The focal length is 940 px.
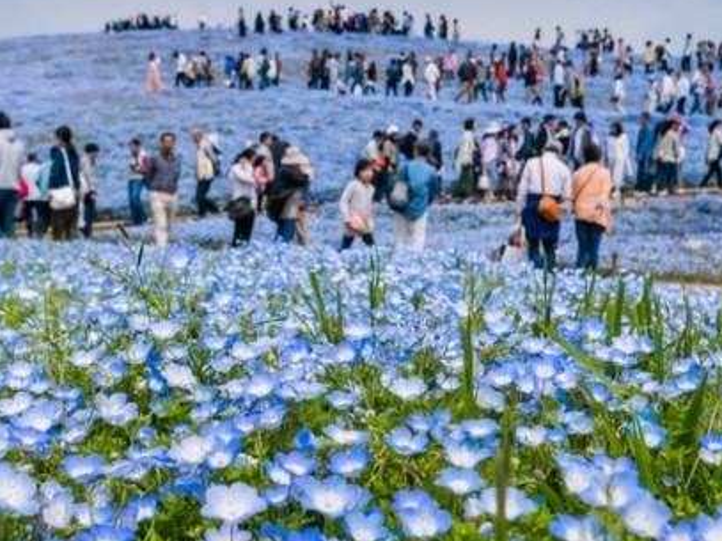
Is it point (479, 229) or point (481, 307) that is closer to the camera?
point (481, 307)

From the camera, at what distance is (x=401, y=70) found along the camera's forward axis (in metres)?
38.5

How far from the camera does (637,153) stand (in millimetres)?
24036

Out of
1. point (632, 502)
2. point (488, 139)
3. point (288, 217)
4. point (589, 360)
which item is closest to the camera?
point (632, 502)

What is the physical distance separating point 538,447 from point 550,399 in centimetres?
16

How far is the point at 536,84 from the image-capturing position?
3752 cm

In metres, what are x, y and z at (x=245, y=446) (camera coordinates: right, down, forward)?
(-0.26, 0.40, 2.11)

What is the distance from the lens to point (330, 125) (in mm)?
29506

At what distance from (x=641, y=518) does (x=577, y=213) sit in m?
9.08

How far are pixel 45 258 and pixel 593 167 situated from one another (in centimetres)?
583

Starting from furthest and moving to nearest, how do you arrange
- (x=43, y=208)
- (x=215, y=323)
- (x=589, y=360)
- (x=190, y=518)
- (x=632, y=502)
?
(x=43, y=208), (x=215, y=323), (x=589, y=360), (x=190, y=518), (x=632, y=502)

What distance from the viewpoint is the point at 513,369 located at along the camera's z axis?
240cm

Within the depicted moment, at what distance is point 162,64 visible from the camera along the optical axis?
4350 centimetres

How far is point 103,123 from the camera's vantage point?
30.5 meters

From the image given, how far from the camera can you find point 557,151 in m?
10.8

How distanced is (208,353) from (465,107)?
31.8 m

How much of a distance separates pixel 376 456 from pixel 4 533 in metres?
0.83

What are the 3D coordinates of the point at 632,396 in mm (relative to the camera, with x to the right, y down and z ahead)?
(645, 302, 2293)

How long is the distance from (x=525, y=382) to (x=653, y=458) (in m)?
0.36

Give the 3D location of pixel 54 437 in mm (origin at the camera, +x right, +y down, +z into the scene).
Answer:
(-683, 371, 2029)

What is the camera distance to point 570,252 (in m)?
16.5

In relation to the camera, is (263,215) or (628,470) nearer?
(628,470)

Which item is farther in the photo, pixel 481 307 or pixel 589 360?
pixel 481 307
